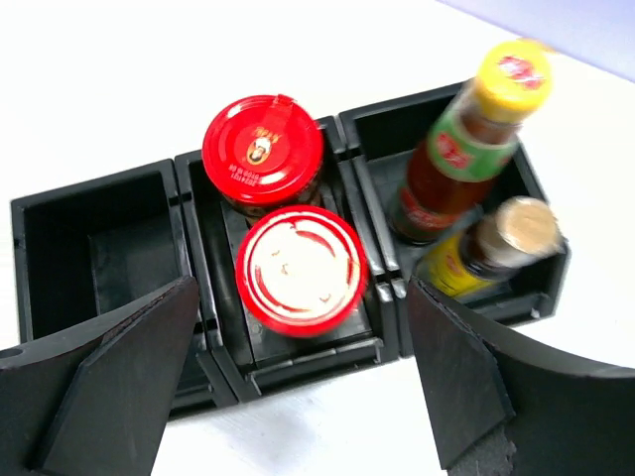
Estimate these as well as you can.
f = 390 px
For the fingers to line up with the yellow-capped sauce bottle located at (511, 74), the hand should shift 8.3 cm to the right.
The remaining forward travel before the fingers are even with the yellow-capped sauce bottle located at (511, 74) is 6.7 cm.
The forward distance from the fingertips along the gripper's pointing direction to the black tray located at (99, 253) is 12.5 cm.
